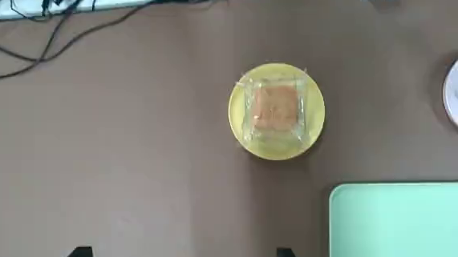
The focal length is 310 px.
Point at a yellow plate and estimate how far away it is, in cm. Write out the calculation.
Pixel: (314, 109)
Edge pixels: (276, 63), (276, 159)
Apparent size = 159 − 63 = 96 px
Real size ≈ 18.6 cm
Depth = focal length × real size / apparent size = 310 × 18.6 / 96 = 60.1 cm
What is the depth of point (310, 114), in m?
0.610
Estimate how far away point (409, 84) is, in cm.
61.4
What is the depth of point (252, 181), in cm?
61.4
